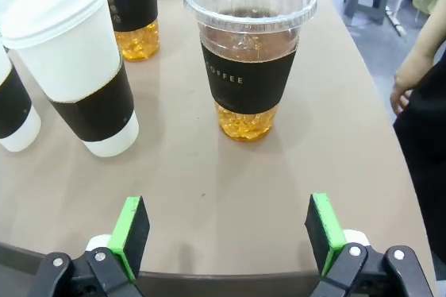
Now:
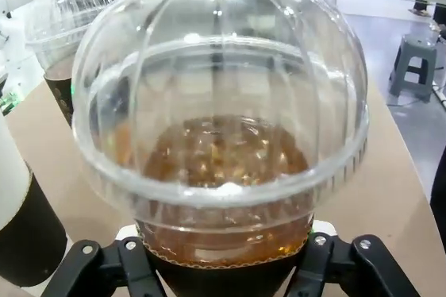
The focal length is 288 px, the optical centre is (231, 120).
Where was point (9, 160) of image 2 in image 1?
[113, 34]
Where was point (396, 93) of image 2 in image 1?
[350, 14]
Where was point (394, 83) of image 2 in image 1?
[348, 6]
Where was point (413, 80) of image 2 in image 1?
[367, 4]
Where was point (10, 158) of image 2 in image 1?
[113, 33]
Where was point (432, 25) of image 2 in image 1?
out of view
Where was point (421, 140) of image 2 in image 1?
[373, 58]
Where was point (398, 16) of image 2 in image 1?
out of view
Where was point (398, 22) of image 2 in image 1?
out of view
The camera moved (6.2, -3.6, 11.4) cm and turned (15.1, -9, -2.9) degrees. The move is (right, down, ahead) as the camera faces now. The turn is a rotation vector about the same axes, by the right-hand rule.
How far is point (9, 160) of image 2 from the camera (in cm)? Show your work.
Match in image 1: (113, 34)
Lens distortion: too large to triangulate
Estimated depth ≈ 12.1 cm
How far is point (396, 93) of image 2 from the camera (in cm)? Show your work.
Match in image 1: (350, 14)
Lens distortion: too large to triangulate
Estimated depth ≈ 187.7 cm
